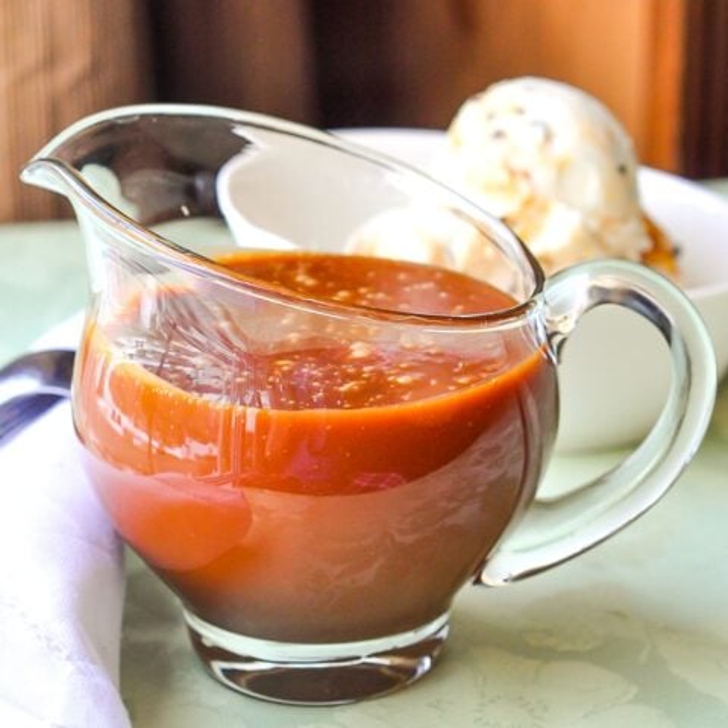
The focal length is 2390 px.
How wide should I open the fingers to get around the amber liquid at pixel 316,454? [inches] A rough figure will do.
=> Close to 3 inches.
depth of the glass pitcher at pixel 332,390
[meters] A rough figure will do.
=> It's roughly 0.42 meters from the lens.
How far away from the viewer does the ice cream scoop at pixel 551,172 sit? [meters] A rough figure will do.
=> Its depth is about 0.57 meters.
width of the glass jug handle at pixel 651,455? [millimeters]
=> I'd say 34 millimeters.
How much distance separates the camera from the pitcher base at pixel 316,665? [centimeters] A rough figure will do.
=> It's roughly 44 centimeters from the lens.
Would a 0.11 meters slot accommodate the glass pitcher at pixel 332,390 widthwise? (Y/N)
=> Y
